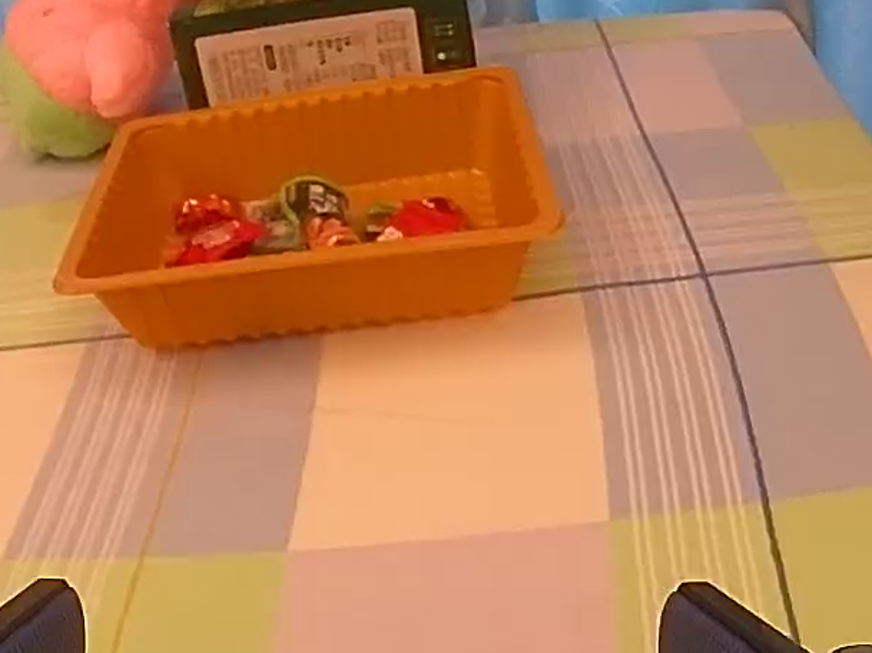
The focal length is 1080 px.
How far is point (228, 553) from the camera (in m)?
0.494
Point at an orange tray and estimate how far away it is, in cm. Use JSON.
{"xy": [443, 135], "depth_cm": 71.8}
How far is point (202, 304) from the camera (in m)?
0.583
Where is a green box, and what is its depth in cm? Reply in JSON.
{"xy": [378, 6], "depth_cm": 69.8}
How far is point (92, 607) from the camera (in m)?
0.479
